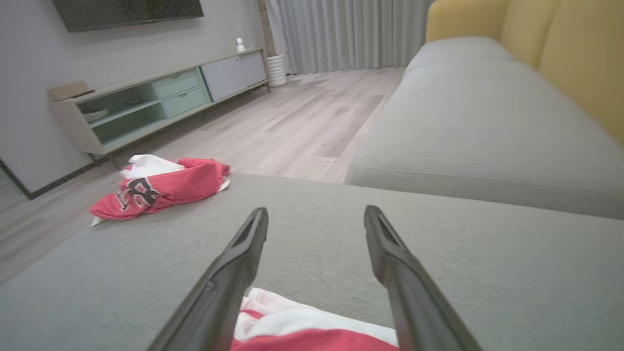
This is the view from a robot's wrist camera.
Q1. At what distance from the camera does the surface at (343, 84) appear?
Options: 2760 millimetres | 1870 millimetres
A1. 2760 millimetres

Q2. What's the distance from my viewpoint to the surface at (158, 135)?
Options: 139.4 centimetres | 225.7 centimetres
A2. 225.7 centimetres

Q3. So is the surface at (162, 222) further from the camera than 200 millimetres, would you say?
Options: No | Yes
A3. Yes

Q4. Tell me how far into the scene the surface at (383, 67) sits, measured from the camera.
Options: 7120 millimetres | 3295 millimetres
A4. 3295 millimetres

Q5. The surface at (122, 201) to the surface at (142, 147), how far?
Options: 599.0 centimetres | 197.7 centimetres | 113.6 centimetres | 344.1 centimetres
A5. 197.7 centimetres

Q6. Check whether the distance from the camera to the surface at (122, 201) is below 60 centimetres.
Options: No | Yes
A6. Yes

